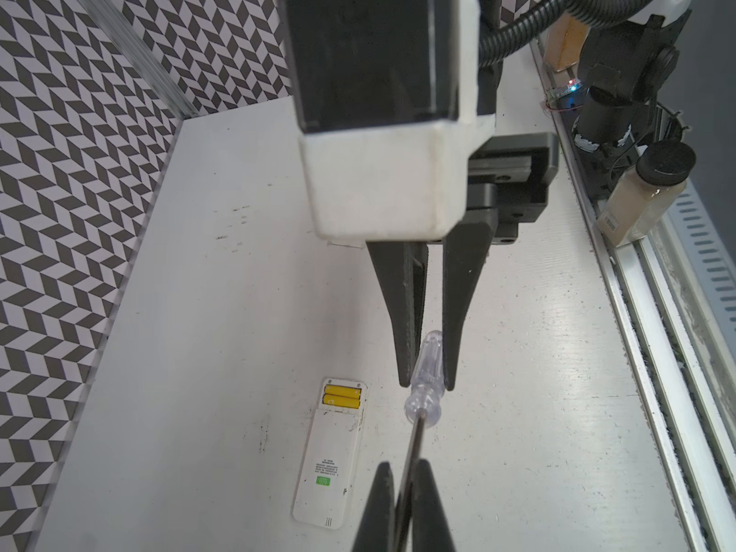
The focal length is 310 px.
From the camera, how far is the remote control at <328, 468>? It's roughly 33 centimetres from the lens.
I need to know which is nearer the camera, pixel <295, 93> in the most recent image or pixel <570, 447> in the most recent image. Pixel <295, 93> in the most recent image is nearer the lens.
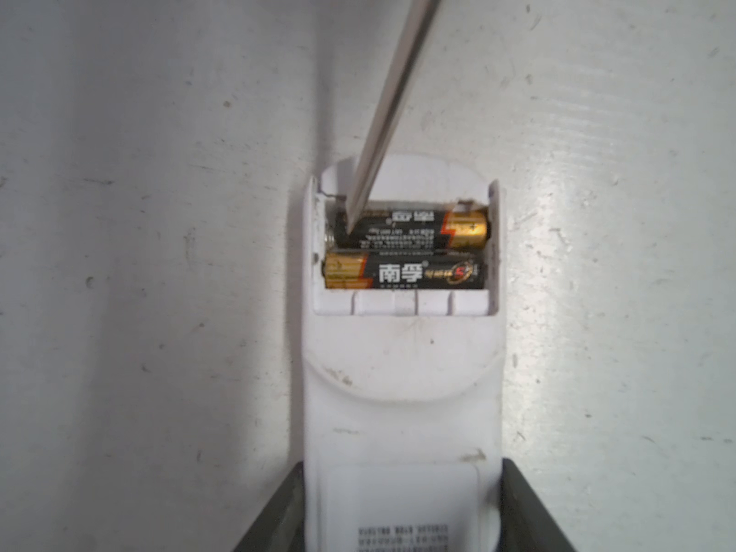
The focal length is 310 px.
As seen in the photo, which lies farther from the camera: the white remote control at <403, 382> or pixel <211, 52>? My answer is pixel <211, 52>.
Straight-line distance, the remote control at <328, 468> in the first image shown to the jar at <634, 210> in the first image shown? My estimate is 42 centimetres.
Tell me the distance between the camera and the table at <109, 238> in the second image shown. Close to 11 centimetres.
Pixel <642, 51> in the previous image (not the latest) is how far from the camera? Its depth is about 31 centimetres.
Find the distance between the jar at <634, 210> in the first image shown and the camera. Looks like 31 centimetres.
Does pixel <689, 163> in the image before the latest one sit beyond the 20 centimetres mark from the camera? yes
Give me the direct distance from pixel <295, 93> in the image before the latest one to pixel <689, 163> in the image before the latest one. About 38 centimetres, straight-line.
